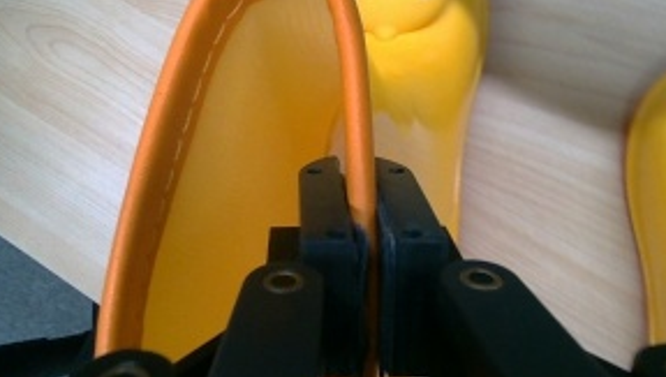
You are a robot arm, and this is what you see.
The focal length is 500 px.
Of pixel [31, 79] and pixel [509, 197], the more distant from the viewpoint is pixel [31, 79].
Between pixel [40, 334] and pixel [52, 237], the one that lies farther from the camera is pixel [40, 334].
Pixel [109, 163] sits 0.303 m from the camera.
